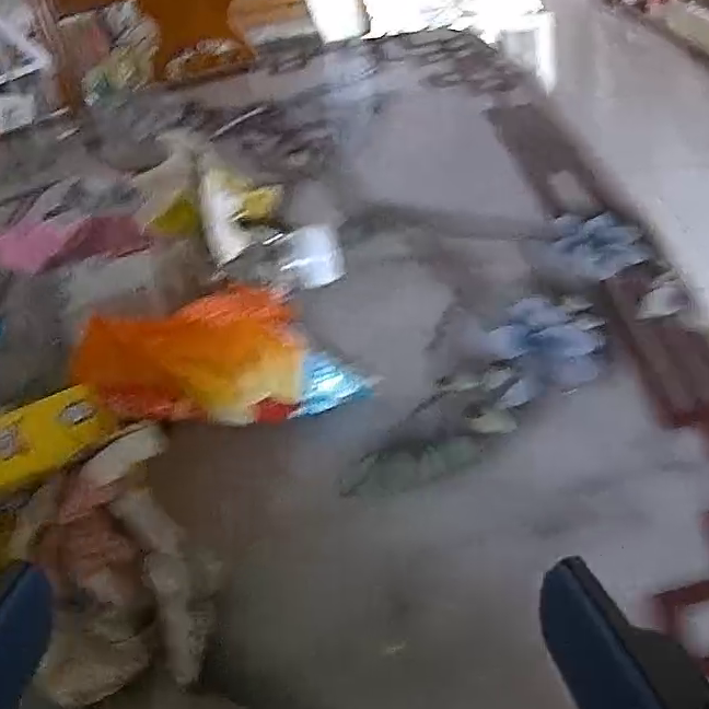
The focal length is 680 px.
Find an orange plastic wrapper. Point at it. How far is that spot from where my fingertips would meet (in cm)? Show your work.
Where the fingertips would meet: at (302, 569), depth ~ 12.9 cm
Orange plastic wrapper: at (225, 361), depth ~ 27.4 cm
Forward = object depth - fingertip depth = 27.4 - 12.9 = 14.5 cm
Right of the fingertips ~ -3.0 cm
Down from the fingertips ~ -4.5 cm
Straight-line distance = sqrt(forward**2 + right**2 + down**2) = sqrt(14.5**2 + (-3.0)**2 + (-4.5)**2) = 15.5 cm
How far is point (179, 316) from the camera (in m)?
0.281
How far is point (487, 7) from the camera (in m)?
1.890
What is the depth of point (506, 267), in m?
0.357
